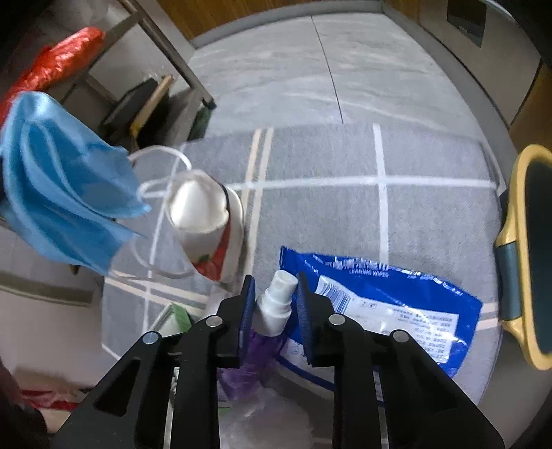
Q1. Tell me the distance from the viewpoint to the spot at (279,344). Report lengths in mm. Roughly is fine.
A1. 130 mm

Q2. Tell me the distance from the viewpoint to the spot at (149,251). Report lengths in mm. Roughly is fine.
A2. 229 mm

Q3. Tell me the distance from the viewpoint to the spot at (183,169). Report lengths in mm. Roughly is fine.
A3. 248 mm

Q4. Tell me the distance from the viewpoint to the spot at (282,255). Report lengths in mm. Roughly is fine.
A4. 162 mm

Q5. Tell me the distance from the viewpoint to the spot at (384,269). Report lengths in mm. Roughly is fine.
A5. 137 mm

